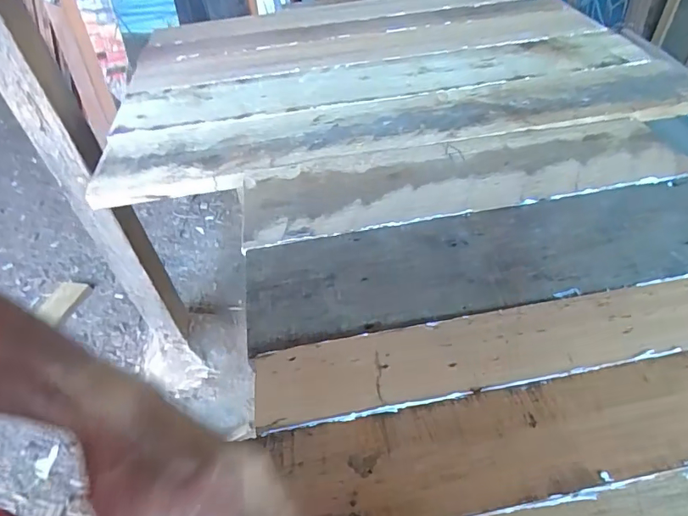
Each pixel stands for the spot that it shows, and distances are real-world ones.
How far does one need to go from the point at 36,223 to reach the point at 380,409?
242.8 centimetres

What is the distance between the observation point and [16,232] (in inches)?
94.45

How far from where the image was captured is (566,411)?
437 millimetres

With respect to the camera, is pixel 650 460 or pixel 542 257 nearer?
pixel 650 460

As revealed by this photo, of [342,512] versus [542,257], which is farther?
[542,257]

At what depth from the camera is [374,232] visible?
0.652 meters

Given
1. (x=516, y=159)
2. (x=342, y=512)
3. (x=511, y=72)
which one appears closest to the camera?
(x=342, y=512)

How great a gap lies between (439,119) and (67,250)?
1957 mm

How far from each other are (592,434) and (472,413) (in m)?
0.104

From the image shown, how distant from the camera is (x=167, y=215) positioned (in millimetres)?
2241

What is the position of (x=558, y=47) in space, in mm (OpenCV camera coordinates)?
(497, -487, 1094)

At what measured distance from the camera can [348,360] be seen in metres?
0.499

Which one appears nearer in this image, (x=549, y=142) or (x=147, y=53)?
(x=549, y=142)

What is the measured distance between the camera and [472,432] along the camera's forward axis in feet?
1.417

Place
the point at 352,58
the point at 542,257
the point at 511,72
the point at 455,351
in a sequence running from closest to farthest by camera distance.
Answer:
the point at 455,351
the point at 542,257
the point at 511,72
the point at 352,58

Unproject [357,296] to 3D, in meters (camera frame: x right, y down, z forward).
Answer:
(0.017, 0.045, 0.566)

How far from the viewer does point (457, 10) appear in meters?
1.370

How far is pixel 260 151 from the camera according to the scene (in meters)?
0.841

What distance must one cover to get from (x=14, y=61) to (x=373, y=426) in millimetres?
1001

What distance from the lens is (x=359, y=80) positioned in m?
1.004

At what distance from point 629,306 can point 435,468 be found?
288 mm

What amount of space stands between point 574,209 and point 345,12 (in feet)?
3.207

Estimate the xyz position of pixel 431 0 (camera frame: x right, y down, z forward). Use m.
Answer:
(0.246, -0.721, 1.346)
